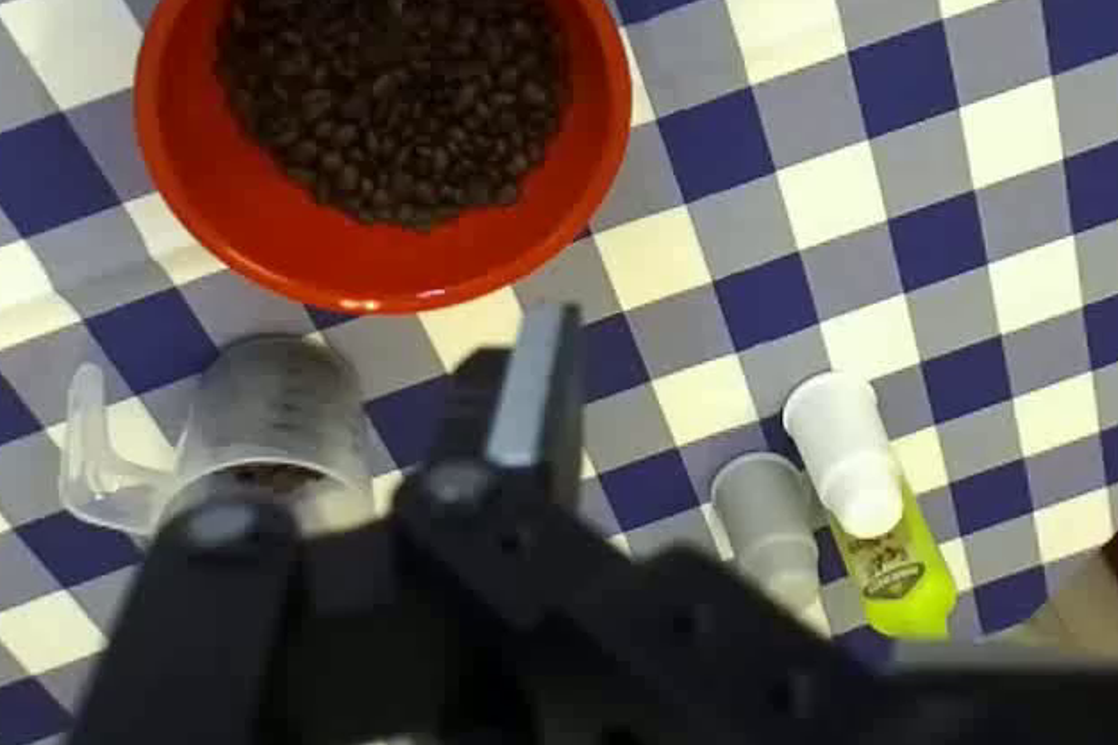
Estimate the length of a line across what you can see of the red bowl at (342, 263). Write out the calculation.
Physical span ≈ 15.6 cm
Edges: (134, 98), (629, 98)
Span in pixels = 629 - 134 = 495 px
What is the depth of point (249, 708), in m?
0.086
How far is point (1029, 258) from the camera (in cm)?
59.2
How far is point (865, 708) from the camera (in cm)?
8.2
